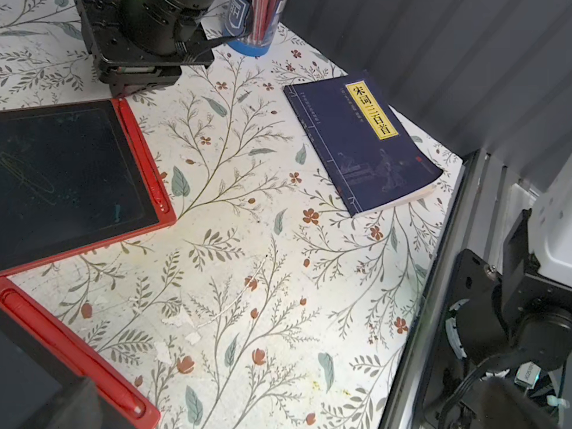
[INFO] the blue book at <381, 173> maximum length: 185 millimetres
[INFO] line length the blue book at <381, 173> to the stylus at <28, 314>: 359 millimetres
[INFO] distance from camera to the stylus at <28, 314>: 264 millimetres
